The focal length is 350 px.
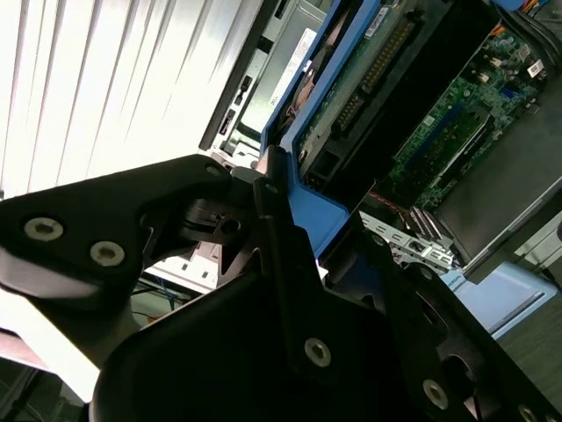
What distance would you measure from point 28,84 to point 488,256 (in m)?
0.632

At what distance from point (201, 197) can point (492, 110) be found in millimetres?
489

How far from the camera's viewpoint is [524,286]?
23.72 inches

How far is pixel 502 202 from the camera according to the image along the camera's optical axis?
409mm

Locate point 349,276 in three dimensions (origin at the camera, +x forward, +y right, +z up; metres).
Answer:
(0.121, 0.024, -0.024)

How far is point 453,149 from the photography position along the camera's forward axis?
42.5 centimetres

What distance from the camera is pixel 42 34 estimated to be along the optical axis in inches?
17.32

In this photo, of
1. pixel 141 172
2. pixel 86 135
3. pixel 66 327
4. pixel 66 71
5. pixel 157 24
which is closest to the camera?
pixel 66 327

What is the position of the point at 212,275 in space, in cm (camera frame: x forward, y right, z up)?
(64.4, -12.5, -12.3)

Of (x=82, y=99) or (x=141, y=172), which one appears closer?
(x=141, y=172)

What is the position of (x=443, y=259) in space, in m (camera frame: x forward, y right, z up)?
(0.396, 0.187, -0.058)

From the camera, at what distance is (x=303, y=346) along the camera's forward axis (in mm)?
67

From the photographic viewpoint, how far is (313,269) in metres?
0.088

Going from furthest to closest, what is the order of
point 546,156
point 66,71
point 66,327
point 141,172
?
point 66,71
point 546,156
point 141,172
point 66,327

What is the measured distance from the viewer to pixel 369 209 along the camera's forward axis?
372 millimetres

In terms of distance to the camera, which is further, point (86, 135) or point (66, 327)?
point (86, 135)

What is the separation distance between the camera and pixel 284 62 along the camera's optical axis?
30.3cm

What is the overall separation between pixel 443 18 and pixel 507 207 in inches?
14.07

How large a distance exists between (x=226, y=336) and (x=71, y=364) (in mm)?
29

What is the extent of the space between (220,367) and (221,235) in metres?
0.053

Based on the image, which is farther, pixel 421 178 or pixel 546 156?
pixel 421 178

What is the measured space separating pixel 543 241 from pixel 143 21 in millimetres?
705

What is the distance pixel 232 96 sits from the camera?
0.308m
